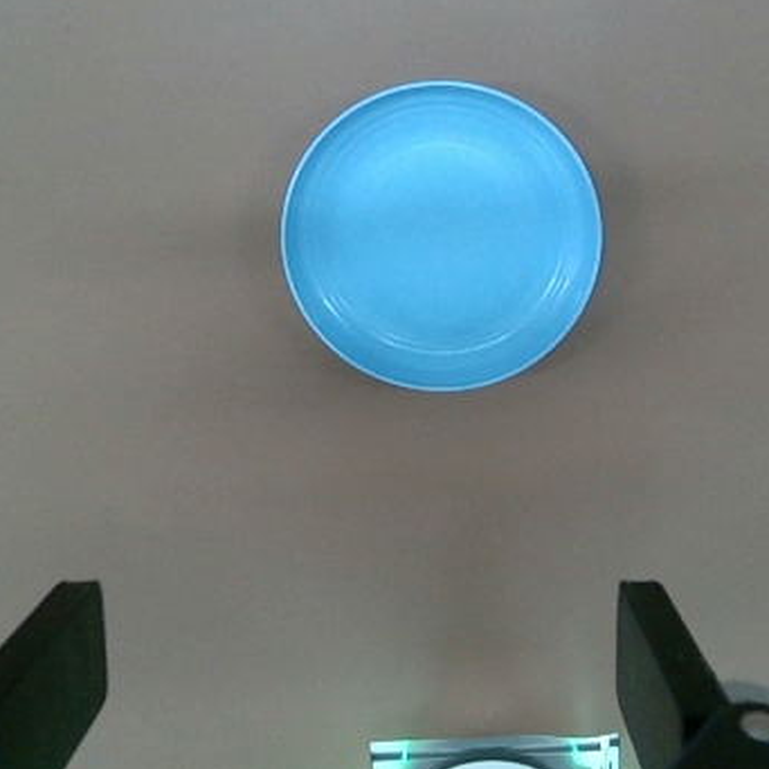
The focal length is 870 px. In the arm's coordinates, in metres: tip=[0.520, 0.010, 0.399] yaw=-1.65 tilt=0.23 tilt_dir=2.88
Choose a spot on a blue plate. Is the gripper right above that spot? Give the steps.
Blue plate: at (444, 214)
Going straight down, the gripper lands at: (428, 170)
Error right in the image ≈ 0.009 m
Error up in the image ≈ -0.027 m
Image right, in the arm's axes = (cos(yaw), sin(yaw)) = (cos(-1.65), sin(-1.65)) = (-0.079, -0.997)
Image up, in the arm's axes = (-sin(yaw), cos(yaw)) = (0.997, -0.079)
Move = error right · image right + error up · image up = 0.009 · (-0.079, -0.997) + (-0.027) · (0.997, -0.079) = (-0.028, -0.007) m
New position = tip + move = (0.520, 0.010) + (-0.028, -0.007) = (0.492, 0.003) m
Length of the move = √((-0.028)² + (-0.007)²) = 0.029 m
Lined up (within 0.02 m)? 0.029 ≥ 0.02, so no
